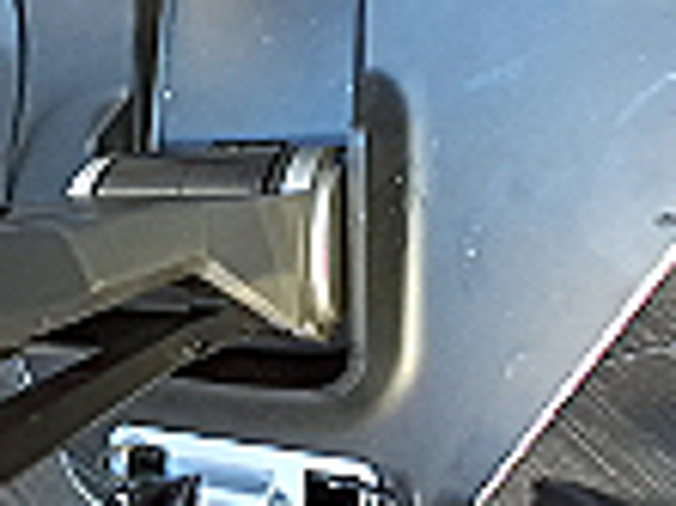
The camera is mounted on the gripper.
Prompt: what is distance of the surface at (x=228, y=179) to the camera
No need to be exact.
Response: approx. 0.33 m

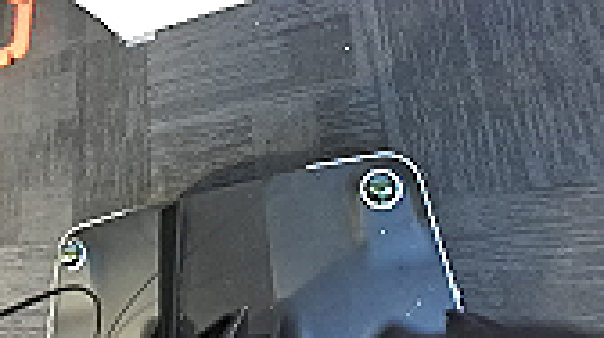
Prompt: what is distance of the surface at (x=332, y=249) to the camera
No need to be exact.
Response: approx. 0.43 m

